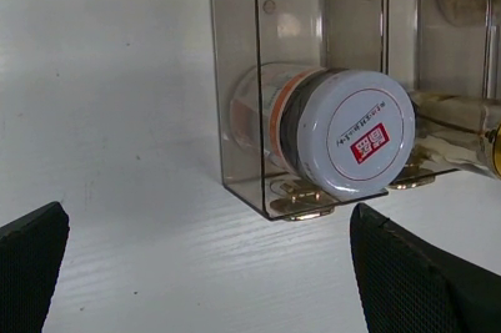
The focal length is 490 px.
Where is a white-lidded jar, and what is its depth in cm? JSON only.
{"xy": [340, 129], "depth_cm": 22.6}
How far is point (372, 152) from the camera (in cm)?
23.5
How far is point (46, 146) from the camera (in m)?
0.270
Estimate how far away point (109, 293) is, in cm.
30.0
